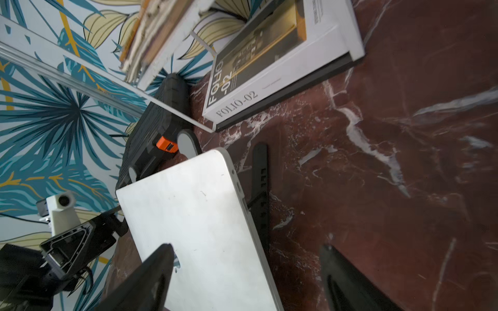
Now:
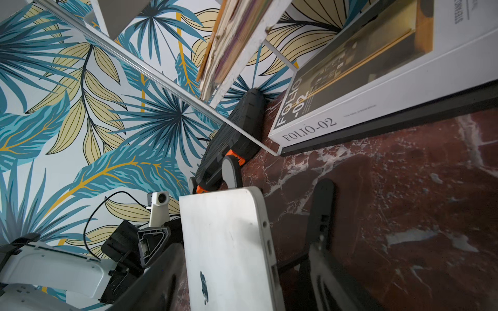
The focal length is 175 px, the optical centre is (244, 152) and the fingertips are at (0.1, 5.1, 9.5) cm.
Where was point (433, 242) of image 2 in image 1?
[320, 154]
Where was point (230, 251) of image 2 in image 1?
[203, 206]
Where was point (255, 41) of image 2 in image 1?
[190, 22]
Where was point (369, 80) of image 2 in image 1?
[275, 60]
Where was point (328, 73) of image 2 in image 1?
[245, 55]
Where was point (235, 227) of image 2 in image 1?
[206, 184]
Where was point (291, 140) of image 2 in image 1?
[223, 116]
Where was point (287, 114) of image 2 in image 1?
[217, 93]
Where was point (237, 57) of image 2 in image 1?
[167, 37]
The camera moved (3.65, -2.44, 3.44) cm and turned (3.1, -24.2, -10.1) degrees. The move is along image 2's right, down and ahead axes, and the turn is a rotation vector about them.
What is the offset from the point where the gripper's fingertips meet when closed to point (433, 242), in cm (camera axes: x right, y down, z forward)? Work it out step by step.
Same point in image 1: (320, 154)
Lens distortion: small, but non-square pixels can throw off triangulation
Estimated depth ≈ 12.7 cm
Right of the camera ≈ 13.7 cm
Down from the camera ≈ 6.1 cm
Offset = (right, down, depth) − fingertips = (13.7, 6.1, 12.7) − (0.1, 5.1, 9.5) = (13.6, 1.0, 3.2) cm
Is that point where the fingertips would close? no
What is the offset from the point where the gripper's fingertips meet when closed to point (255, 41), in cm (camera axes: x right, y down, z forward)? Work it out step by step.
Same point in image 1: (190, 22)
Lens distortion: small, but non-square pixels can throw off triangulation
Estimated depth ≈ 16.7 cm
Right of the camera ≈ 1.0 cm
Down from the camera ≈ -9.9 cm
Offset = (right, down, depth) − fingertips = (1.0, -9.9, 16.7) − (0.1, 5.1, 9.5) = (0.9, -15.0, 7.2) cm
Is that point where the fingertips would close? no
